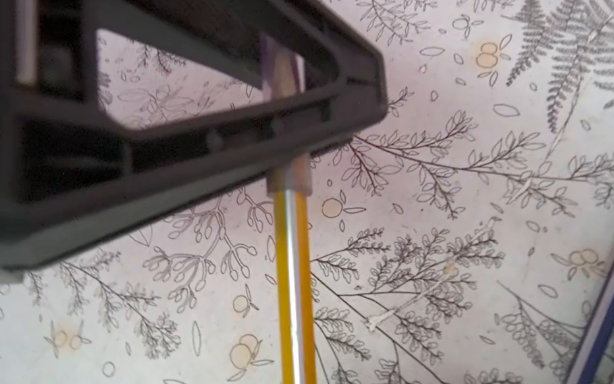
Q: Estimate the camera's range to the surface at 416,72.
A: ~8.6 inches.
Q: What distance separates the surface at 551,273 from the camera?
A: ~6.4 inches.
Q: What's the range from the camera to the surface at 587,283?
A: ~6.3 inches.
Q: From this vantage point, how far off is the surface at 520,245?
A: ~6.7 inches.
